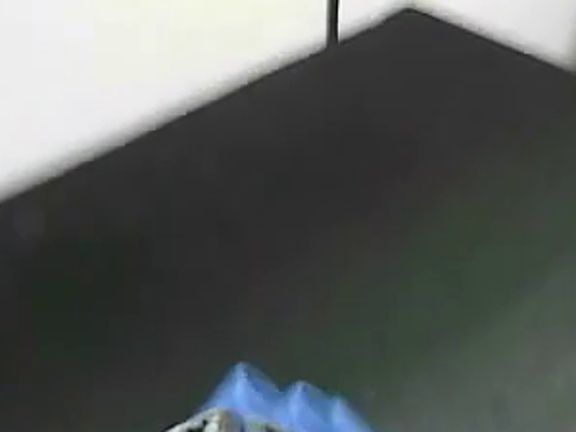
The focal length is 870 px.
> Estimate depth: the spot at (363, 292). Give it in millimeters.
Roughly 251 millimeters from the viewpoint.
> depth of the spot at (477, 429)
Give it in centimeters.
Roughly 21.2 centimeters from the viewpoint.
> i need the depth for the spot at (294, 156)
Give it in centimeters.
Roughly 30.3 centimeters from the viewpoint.
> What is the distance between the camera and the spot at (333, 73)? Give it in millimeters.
Depth: 340 millimeters.
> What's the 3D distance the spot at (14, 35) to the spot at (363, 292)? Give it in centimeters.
approx 14.1 centimeters
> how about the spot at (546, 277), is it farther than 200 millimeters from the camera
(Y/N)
Y
